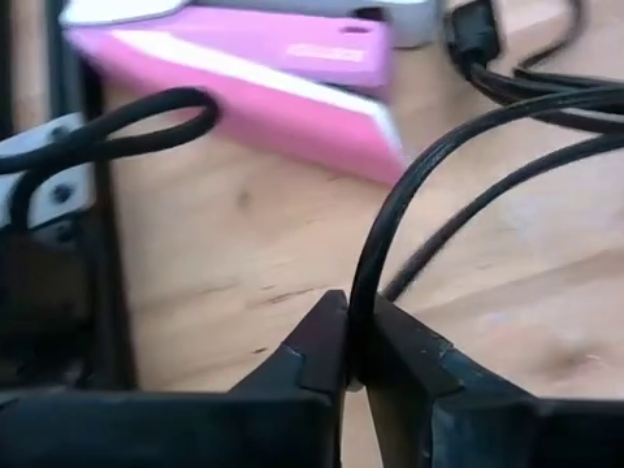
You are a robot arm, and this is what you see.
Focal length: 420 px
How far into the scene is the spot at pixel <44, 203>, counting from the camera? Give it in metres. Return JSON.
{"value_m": 0.180}
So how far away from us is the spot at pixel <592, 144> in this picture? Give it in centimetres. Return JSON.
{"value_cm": 15.5}
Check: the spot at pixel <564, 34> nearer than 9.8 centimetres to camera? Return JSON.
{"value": false}
